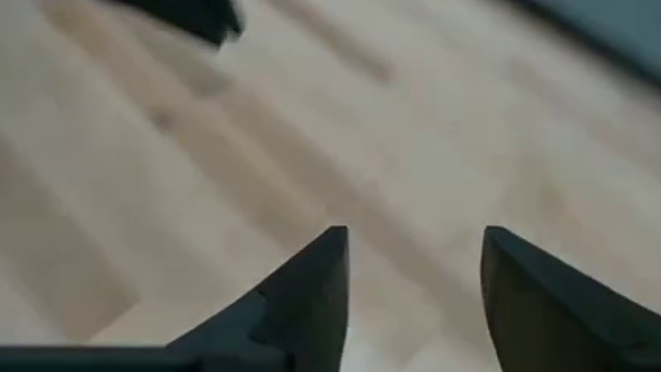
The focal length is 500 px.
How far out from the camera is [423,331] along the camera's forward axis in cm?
25.9

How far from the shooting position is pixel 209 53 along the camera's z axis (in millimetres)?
438

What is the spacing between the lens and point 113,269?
1.065 feet

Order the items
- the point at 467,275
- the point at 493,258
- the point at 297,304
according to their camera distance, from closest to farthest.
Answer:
the point at 297,304 → the point at 493,258 → the point at 467,275

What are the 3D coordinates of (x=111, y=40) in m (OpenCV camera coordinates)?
(-0.184, -0.123, 0.433)

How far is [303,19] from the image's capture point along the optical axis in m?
0.468

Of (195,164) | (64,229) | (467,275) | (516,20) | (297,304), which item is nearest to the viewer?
(297,304)

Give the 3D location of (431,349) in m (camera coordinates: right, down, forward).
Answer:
(0.051, 0.082, 0.254)

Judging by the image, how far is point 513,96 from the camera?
369 mm

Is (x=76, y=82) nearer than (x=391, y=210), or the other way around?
(x=391, y=210)

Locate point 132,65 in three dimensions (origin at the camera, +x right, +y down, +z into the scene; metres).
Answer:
(-0.162, -0.099, 0.421)

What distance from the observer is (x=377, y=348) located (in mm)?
252

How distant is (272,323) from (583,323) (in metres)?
0.040

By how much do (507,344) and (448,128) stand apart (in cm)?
26.8

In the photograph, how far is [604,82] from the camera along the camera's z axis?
39.0 centimetres

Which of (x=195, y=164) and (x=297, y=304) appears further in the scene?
(x=195, y=164)

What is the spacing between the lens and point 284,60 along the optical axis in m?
0.432

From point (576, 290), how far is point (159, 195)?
323mm

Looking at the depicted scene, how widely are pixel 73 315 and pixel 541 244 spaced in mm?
280

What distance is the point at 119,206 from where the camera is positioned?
1.149 ft

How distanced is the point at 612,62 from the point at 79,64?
1.448 feet

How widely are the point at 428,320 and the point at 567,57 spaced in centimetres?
27.1

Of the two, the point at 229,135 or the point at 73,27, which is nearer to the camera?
the point at 229,135
